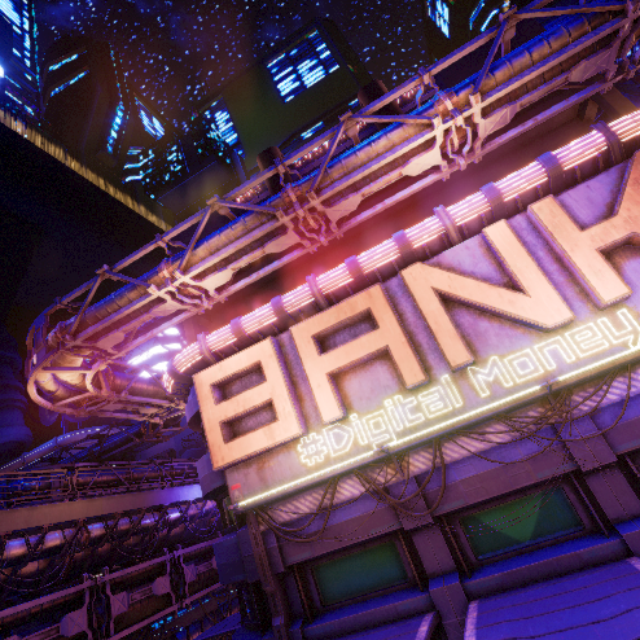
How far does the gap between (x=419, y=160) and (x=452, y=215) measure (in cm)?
252

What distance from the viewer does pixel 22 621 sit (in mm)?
14767

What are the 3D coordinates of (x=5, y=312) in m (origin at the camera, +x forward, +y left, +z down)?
(60.34, 48.96, -1.17)

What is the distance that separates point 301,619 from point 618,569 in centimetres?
875

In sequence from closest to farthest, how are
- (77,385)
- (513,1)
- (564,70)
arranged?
(564,70) → (77,385) → (513,1)

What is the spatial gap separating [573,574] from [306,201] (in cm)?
1177

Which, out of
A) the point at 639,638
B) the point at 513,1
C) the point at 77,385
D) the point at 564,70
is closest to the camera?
the point at 639,638

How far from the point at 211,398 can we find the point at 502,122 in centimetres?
1259

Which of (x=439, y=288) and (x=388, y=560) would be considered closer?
(x=439, y=288)

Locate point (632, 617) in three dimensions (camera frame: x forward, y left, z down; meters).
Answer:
(8.06, -5.34, 5.09)

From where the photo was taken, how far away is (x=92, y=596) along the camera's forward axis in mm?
17182

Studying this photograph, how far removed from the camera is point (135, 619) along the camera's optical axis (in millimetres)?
19218

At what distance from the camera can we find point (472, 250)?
13244mm

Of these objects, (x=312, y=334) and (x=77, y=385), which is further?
(x=77, y=385)

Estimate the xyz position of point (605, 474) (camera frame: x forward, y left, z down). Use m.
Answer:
(12.07, -7.51, 4.05)

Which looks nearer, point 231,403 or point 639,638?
point 639,638

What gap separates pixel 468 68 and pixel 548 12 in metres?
7.56

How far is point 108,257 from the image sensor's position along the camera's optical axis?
74.5 m

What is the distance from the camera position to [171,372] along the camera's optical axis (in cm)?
1686

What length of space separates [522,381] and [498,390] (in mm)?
667

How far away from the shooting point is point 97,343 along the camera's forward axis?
1506 cm

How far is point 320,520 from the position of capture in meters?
13.8

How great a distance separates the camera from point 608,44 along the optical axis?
11744mm
